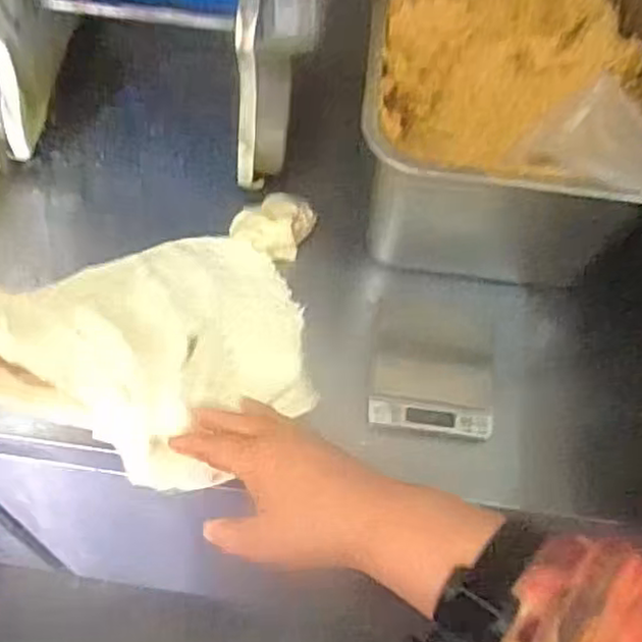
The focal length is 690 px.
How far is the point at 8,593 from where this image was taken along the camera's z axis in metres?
1.184

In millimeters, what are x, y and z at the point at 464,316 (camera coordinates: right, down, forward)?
(127, -2, 632)

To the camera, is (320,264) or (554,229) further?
(320,264)

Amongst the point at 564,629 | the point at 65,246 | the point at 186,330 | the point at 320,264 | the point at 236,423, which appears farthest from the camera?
the point at 320,264

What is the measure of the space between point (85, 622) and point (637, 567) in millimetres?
1157

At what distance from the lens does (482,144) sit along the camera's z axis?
0.641 m

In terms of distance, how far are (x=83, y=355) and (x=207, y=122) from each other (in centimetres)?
38.1

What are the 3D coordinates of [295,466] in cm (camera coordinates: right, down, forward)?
(-1.4, 7.8, 36.3)

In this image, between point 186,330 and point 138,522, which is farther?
point 138,522

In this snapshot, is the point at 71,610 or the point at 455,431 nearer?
the point at 455,431

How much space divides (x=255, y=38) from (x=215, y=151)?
18.5 cm

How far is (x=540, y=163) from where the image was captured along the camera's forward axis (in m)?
0.524

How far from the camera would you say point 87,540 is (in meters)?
1.241

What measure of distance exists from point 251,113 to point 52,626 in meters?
1.017

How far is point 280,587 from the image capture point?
1236mm

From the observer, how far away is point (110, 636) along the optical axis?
3.949ft

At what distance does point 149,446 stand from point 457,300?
0.330m

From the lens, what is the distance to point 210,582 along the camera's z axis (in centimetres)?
125.3

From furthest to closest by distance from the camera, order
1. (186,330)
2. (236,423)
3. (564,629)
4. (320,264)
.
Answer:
1. (320,264)
2. (186,330)
3. (236,423)
4. (564,629)

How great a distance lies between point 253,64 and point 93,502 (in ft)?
3.052

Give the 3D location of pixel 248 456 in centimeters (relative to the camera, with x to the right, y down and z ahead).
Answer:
(-4.1, 7.6, 38.3)

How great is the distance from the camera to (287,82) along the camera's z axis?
616mm

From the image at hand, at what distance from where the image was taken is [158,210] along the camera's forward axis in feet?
2.266
